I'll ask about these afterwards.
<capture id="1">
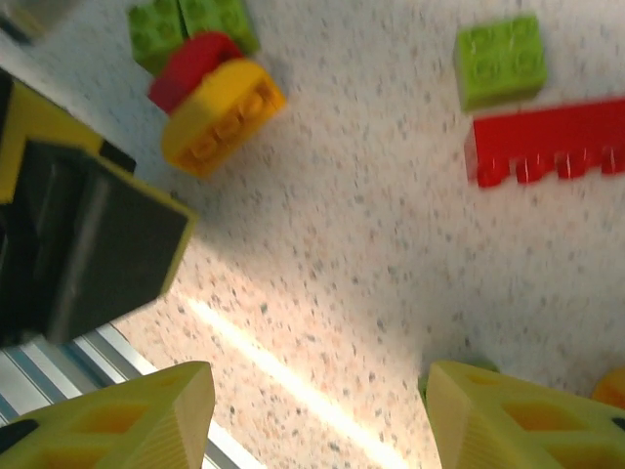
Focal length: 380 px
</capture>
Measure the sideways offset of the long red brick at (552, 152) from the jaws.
0.086 meters right.

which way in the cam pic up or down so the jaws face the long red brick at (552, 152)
Up.

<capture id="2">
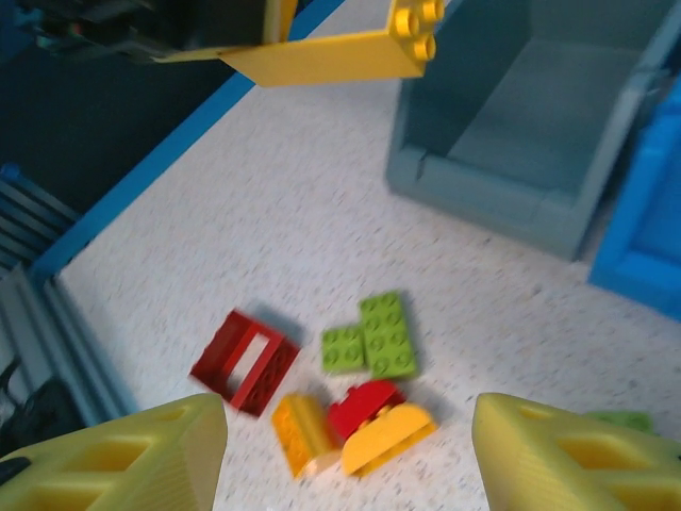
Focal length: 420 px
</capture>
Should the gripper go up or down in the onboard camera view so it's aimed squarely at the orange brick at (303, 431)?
Down.

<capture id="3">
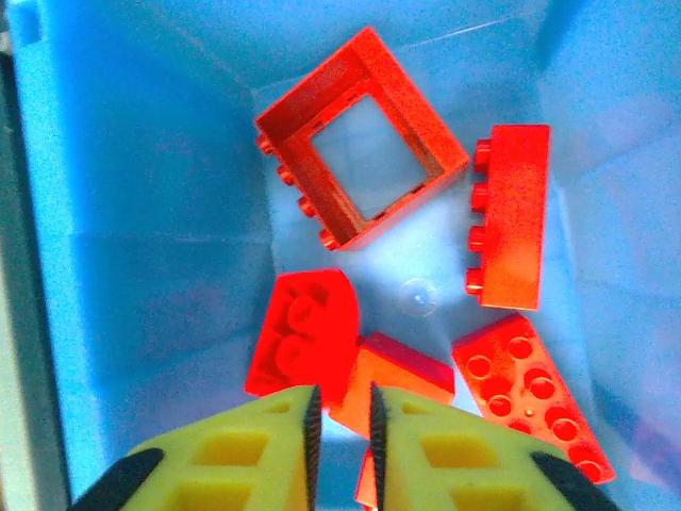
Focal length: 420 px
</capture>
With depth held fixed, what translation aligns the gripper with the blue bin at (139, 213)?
0.060 meters left and 0.030 meters up.

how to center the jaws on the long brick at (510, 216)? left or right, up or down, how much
0.056 meters right and 0.020 meters up.

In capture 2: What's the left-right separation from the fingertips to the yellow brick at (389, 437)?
0.027 meters right.

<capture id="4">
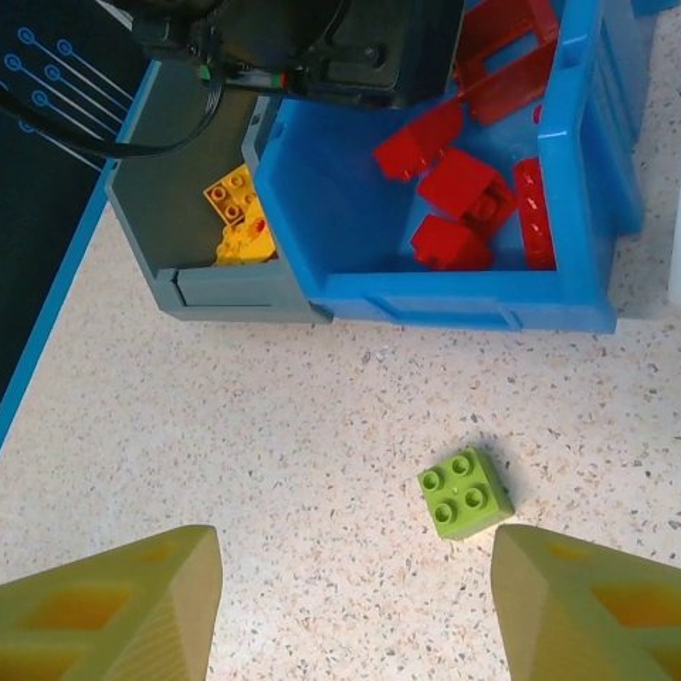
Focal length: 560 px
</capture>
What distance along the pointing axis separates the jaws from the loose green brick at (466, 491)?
0.124 meters.

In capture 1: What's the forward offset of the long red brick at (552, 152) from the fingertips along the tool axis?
0.072 meters.

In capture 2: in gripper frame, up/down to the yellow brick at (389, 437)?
0.137 meters down.

